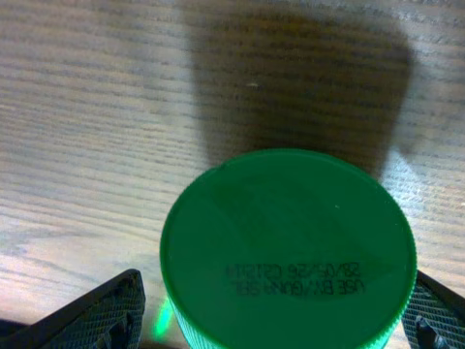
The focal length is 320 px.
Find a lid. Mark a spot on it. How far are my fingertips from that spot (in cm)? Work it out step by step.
Where the fingertips would meet: at (266, 286), depth ≈ 9.5 cm
Lid: at (288, 250), depth ≈ 7.6 cm
Forward = object depth - fingertip depth = 7.6 - 9.5 = -1.9 cm
Right of the fingertips ≈ 0.5 cm
Down from the fingertips ≈ -1.5 cm
Total distance = √(forward² + right² + down²) = √((-1.9)² + 0.5² + (-1.5)²) = 2.5 cm
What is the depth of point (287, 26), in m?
0.08
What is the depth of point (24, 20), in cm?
9.1
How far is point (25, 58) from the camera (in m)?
0.10
